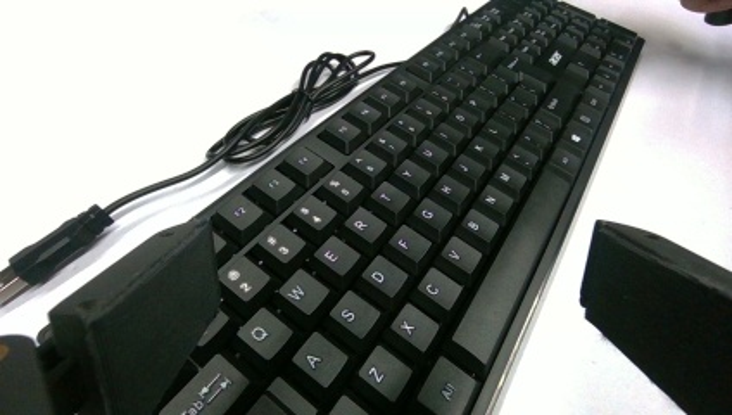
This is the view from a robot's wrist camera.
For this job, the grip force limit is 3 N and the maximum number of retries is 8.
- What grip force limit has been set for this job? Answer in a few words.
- 3 N
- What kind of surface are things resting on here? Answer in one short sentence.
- They are resting on a plain white surface.
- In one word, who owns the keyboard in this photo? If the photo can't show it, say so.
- Unknown; the photo can't tell.
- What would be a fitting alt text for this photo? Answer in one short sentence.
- A black wired keyboard lies between two dark gripper jaws, with its cable coiled beside it.
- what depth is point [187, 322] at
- Approx. 0.076 m
